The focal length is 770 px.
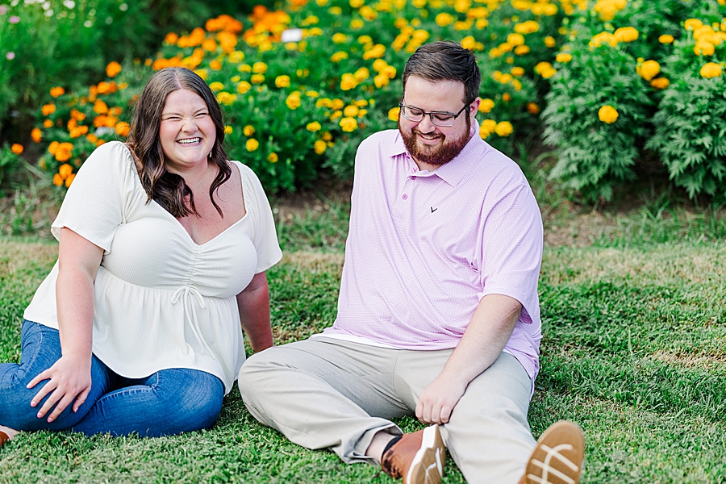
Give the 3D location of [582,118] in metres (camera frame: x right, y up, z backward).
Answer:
(1.34, 0.75, -4.71)

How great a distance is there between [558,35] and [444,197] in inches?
134

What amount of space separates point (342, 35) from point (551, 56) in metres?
1.53

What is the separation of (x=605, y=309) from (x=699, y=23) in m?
1.87

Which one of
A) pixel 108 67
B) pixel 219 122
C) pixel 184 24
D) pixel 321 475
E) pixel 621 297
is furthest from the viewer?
pixel 184 24

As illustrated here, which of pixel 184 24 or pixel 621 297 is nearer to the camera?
pixel 621 297

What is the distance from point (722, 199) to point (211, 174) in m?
3.18

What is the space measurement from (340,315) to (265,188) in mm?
2135

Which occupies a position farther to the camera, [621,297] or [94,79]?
[94,79]

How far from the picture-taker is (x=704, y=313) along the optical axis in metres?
3.68

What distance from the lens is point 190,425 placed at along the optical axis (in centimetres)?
282

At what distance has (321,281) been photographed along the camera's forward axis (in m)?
4.20

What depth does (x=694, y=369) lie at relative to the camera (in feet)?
10.7

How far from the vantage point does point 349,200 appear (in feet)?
16.7

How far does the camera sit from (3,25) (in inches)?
219

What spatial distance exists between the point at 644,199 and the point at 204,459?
337cm

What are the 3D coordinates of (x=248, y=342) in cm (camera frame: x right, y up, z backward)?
(-57, -50, -381)

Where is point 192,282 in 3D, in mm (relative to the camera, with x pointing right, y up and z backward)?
(-645, -154, -2916)

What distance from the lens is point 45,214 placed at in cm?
522

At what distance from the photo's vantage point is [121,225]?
281cm

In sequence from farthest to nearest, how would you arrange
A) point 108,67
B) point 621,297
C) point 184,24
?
point 184,24
point 108,67
point 621,297

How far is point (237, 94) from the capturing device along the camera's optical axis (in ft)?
16.8

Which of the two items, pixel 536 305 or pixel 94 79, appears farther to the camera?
pixel 94 79
